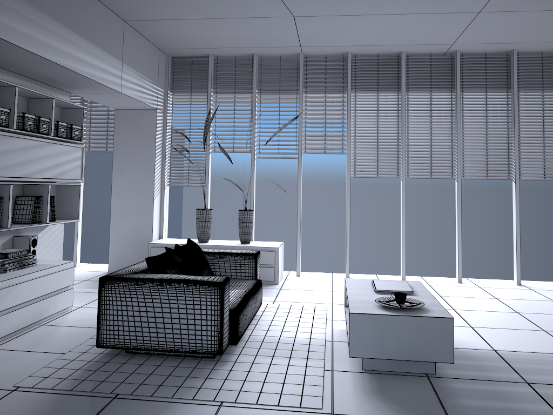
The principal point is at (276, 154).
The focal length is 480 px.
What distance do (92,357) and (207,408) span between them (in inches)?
45.0

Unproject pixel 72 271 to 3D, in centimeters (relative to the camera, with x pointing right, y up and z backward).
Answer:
(-192, -110, -447)

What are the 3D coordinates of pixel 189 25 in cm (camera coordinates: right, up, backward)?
(-102, 151, -557)

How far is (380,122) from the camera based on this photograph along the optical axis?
6.55m

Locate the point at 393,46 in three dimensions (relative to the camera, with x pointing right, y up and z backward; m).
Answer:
(1.54, 1.42, -6.22)

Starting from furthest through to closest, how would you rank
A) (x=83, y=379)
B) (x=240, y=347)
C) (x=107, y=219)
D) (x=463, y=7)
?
(x=107, y=219), (x=463, y=7), (x=240, y=347), (x=83, y=379)

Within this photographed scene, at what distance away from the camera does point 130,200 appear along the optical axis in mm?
6452

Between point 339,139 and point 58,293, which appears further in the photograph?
point 339,139

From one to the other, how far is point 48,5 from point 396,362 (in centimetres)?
386

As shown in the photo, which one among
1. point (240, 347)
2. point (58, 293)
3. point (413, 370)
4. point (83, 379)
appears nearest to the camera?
point (83, 379)

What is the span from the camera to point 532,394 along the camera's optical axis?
280cm

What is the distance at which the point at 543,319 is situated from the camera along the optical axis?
4448mm

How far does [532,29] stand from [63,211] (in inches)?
223

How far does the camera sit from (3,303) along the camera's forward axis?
3539 millimetres

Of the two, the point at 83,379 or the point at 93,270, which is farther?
the point at 93,270

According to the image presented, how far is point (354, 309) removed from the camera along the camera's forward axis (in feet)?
10.3

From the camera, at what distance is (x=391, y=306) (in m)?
3.18

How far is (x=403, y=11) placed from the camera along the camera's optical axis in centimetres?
501

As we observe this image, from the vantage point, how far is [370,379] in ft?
9.78

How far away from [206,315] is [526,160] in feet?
16.3

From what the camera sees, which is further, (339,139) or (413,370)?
(339,139)

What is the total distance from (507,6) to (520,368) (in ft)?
11.2

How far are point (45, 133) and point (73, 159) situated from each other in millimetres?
532
